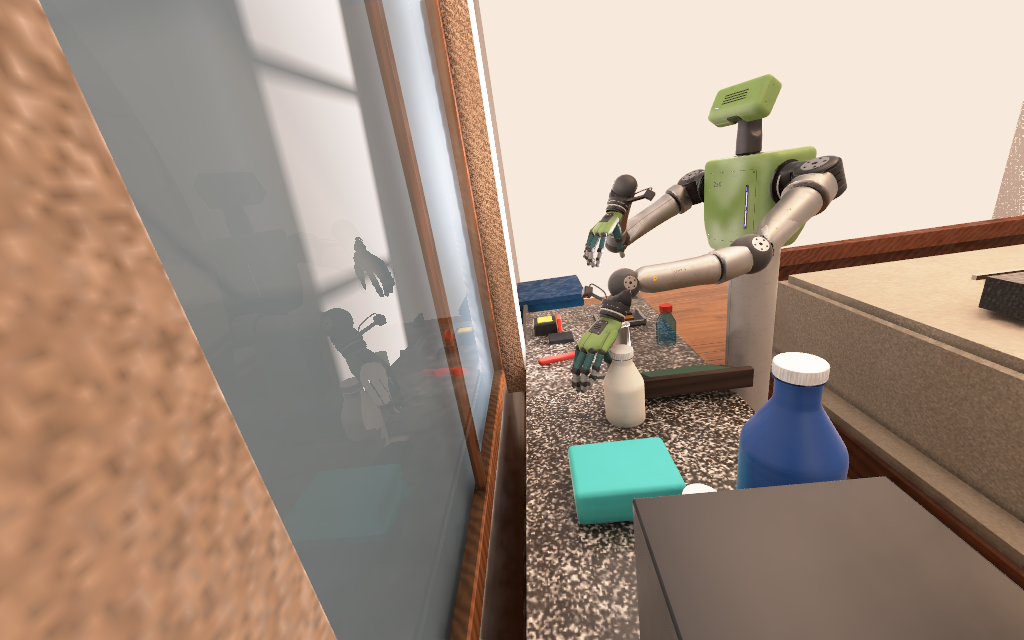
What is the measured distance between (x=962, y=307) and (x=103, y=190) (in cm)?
213.7

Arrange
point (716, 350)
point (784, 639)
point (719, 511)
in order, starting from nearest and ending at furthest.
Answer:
1. point (784, 639)
2. point (719, 511)
3. point (716, 350)

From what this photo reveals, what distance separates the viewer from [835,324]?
1.660m

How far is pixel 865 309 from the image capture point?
5.024 feet

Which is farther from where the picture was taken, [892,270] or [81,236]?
[892,270]

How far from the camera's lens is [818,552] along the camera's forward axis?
8.04 inches

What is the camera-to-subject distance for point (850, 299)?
159.9cm

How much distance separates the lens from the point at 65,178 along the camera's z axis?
0.069 meters

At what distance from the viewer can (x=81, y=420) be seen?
0.219ft

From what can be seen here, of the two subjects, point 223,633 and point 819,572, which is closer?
point 223,633

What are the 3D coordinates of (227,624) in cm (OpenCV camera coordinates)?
(-6.7, 7.1, 8.9)

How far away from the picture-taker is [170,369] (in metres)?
0.084

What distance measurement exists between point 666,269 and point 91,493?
90.6cm

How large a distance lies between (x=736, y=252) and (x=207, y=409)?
3.268ft

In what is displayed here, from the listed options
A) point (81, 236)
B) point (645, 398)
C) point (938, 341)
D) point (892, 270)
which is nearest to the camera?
point (81, 236)

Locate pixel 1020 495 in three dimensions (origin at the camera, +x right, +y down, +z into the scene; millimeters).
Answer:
(1422, 491, 1065)

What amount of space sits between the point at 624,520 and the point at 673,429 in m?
0.281

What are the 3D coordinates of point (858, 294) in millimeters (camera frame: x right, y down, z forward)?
(1468, -108, 1613)

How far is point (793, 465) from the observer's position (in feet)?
1.410

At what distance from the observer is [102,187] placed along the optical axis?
7.5cm

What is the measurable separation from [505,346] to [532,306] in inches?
69.07

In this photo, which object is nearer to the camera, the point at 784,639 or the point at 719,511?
the point at 784,639

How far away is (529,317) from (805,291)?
4.451ft
